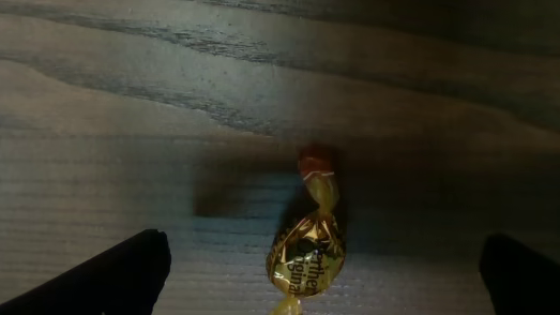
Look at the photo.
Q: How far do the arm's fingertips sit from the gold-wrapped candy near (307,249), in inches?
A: 0.3 in
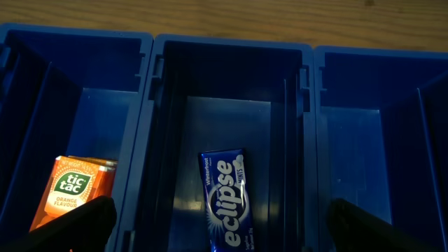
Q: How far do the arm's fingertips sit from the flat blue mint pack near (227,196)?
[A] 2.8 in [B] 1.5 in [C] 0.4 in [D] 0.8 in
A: [A] 2.8 in
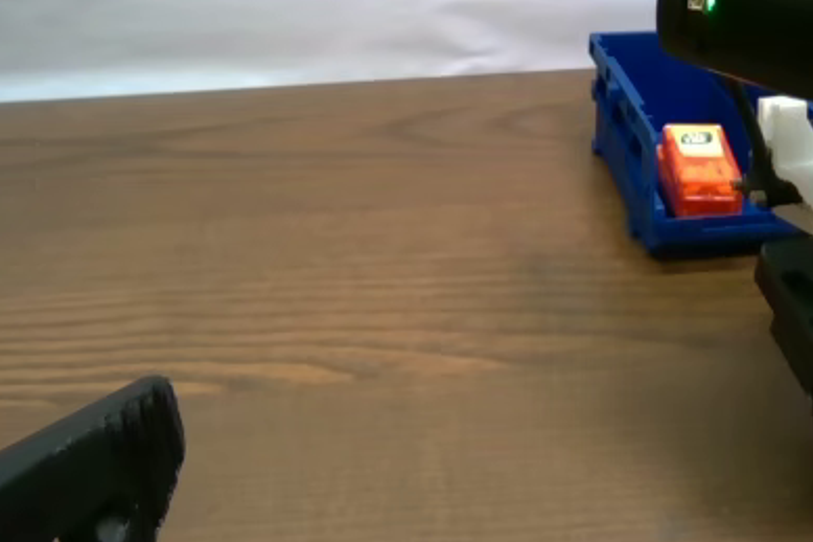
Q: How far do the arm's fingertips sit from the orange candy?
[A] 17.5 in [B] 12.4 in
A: [B] 12.4 in
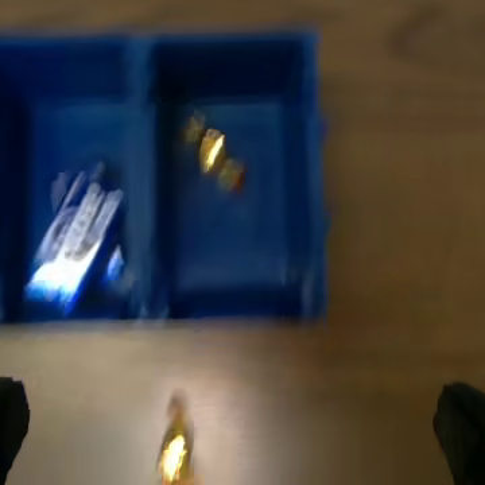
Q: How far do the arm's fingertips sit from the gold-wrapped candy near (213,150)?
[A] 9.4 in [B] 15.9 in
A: [A] 9.4 in
